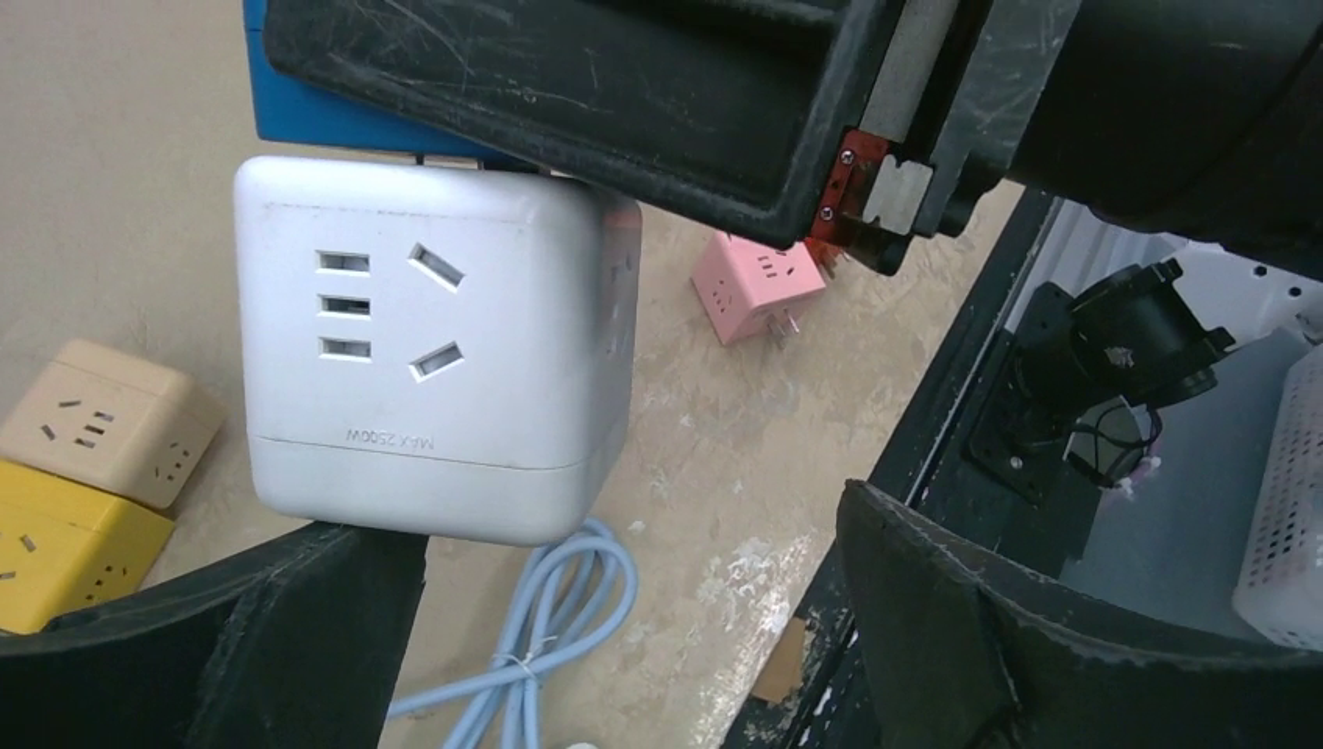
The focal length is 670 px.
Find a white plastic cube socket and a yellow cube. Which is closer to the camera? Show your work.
White plastic cube socket: pixel (439, 281), depth ≈ 9.6 cm
Yellow cube: pixel (80, 537), depth ≈ 27.6 cm
Compare the depths: 9.6 < 27.6
Closer to the camera: white plastic cube socket
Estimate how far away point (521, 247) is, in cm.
9.4
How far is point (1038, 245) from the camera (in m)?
0.591
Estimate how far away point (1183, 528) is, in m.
0.515
